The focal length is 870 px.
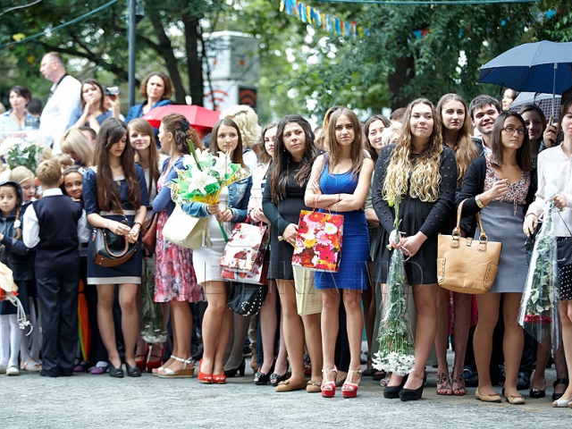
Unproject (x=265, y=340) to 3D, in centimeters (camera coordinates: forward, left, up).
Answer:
(740, 17, -108)

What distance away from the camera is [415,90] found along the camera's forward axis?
36.9ft

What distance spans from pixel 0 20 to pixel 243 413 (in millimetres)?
10865

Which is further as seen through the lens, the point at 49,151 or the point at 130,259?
the point at 49,151

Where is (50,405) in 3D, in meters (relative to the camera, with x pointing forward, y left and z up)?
(6.38, 1.73, -1.40)

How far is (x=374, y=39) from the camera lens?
11480mm

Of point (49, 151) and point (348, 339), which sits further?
point (49, 151)

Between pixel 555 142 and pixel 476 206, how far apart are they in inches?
40.6

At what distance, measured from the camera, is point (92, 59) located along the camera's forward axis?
15.8 meters

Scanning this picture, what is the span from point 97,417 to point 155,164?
9.77 feet

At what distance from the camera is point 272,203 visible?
277 inches

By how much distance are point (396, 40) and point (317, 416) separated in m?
6.66

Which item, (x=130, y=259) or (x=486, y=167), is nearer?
(x=486, y=167)

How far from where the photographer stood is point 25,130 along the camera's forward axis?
433 inches

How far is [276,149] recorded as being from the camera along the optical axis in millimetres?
7039

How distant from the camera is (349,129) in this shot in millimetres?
6692

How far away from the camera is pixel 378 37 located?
11.4 m

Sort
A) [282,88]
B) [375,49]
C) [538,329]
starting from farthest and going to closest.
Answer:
[282,88]
[375,49]
[538,329]

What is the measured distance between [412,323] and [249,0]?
15874 millimetres

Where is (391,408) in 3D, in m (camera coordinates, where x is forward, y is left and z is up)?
(6.03, -0.73, -1.35)

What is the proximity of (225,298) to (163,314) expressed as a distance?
3.01ft

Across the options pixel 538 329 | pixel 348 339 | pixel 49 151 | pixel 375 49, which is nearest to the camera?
pixel 538 329

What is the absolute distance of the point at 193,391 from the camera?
22.8ft
